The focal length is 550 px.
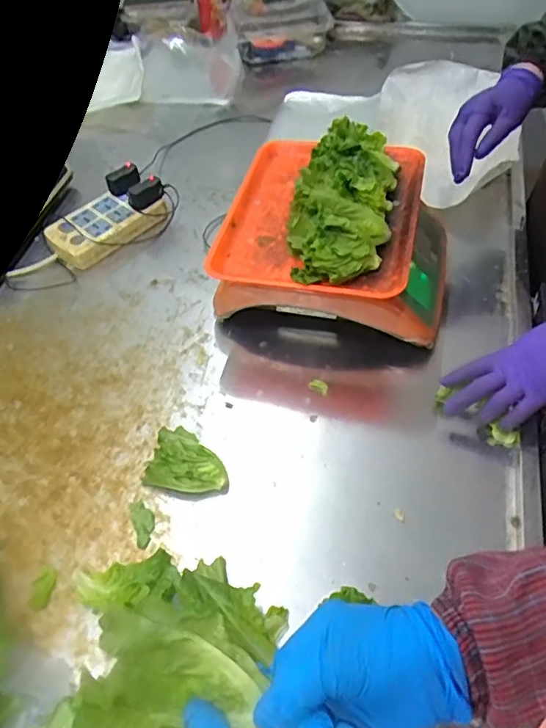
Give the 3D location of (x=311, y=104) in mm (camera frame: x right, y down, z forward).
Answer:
(75, -506, 1070)

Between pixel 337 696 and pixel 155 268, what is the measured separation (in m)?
0.65

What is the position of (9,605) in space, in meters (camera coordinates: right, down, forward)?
(-0.257, 0.235, 0.534)

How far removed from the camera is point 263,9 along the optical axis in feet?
3.78

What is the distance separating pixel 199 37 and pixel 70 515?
115.5 cm

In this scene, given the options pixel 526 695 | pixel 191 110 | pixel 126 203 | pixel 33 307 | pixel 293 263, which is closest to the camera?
pixel 526 695

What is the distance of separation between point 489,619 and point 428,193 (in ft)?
2.31

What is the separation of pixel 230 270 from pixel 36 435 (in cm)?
30.5

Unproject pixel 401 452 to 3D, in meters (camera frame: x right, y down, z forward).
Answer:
(0.146, 0.101, 0.625)

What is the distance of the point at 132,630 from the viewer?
13.24 inches

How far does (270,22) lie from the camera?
1.16 meters

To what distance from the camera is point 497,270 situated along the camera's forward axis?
766mm

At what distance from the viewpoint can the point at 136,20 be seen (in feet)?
4.35

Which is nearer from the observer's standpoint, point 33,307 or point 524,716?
point 524,716

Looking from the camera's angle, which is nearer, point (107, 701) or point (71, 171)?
point (107, 701)

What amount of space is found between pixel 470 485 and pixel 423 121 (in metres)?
0.65

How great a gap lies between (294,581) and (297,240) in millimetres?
364

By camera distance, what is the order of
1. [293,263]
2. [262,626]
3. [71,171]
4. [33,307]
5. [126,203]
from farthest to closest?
1. [71,171]
2. [126,203]
3. [33,307]
4. [293,263]
5. [262,626]

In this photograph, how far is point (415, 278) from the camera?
683 mm

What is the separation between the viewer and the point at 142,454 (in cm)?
62.8

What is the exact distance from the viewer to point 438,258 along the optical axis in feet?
2.41

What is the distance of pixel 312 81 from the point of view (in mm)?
1226
